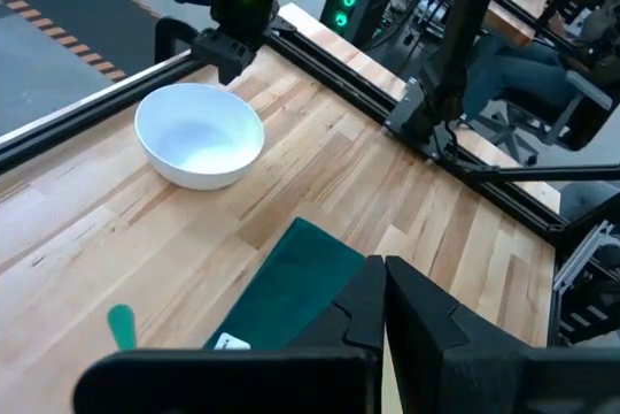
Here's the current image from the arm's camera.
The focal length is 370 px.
The white bowl at <199, 127> has a width of 159 mm.
Weighing the white tag at <227, 338> against the white bowl at <199, 127> for camera distance, the nearer is the white tag.
